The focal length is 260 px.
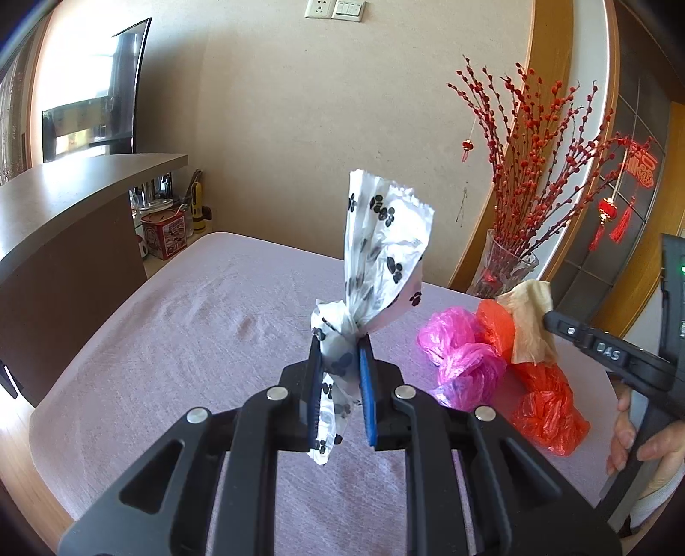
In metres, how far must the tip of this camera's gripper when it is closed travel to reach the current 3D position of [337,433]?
0.046

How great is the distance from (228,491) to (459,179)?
85.5cm

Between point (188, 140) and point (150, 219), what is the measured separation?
13.20 inches

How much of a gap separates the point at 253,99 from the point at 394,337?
82.3 cm

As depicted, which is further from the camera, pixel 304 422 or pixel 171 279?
pixel 171 279

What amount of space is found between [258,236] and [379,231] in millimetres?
924

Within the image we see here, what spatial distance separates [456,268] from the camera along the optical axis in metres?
0.878

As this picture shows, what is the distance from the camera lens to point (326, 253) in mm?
940

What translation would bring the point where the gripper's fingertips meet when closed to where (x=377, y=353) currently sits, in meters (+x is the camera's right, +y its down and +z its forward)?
(0.034, 0.034, 0.107)

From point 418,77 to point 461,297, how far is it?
2.098ft

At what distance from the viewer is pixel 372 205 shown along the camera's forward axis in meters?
0.095

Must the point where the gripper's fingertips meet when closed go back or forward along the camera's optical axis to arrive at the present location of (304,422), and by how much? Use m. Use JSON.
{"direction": "back", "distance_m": 0.064}

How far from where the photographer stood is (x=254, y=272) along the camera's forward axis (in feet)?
0.983

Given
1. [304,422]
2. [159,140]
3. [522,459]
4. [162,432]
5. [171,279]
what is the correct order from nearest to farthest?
[522,459]
[304,422]
[162,432]
[171,279]
[159,140]

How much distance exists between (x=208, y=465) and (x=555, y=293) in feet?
5.558

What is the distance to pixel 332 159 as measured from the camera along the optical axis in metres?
0.752

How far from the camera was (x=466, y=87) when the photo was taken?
0.544 m

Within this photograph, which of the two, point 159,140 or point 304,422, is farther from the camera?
point 159,140

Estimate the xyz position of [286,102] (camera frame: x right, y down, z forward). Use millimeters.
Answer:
(-167, -543, 661)

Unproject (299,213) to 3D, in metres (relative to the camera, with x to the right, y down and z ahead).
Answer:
(-0.139, -0.226, 0.872)

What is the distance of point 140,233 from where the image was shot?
0.689 m

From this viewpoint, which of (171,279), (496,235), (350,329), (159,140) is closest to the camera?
(350,329)

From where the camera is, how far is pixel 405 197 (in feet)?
0.306

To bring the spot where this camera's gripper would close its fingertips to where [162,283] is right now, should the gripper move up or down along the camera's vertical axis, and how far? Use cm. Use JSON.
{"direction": "up", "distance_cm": 3.0}

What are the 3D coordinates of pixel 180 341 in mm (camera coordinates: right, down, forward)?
(-143, 55, 198)

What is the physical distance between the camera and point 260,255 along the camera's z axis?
1.077 feet

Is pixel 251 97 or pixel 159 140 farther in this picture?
pixel 159 140
